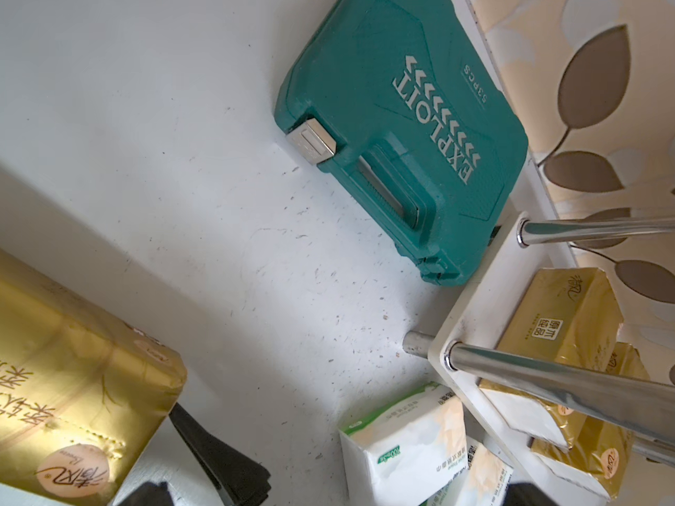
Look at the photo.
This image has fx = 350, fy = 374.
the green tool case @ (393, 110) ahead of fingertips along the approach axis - 26.7 centimetres.
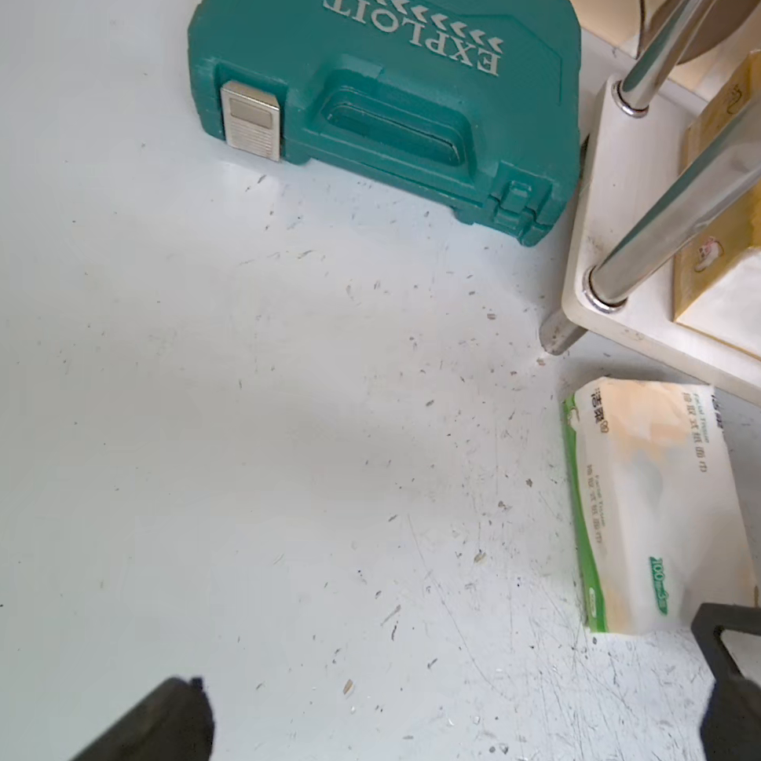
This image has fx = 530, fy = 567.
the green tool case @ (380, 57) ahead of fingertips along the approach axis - 31.8 centimetres.
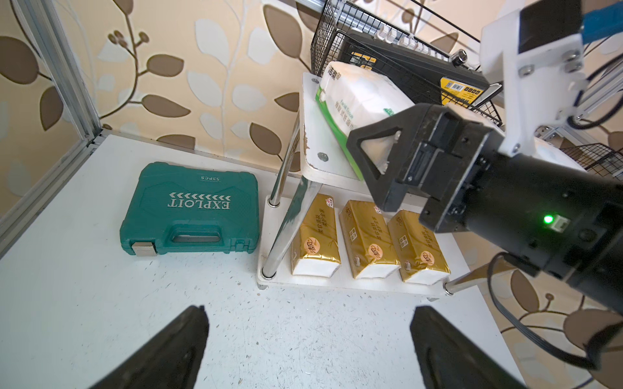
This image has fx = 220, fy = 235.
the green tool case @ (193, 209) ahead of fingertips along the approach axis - 32.4 centimetres.
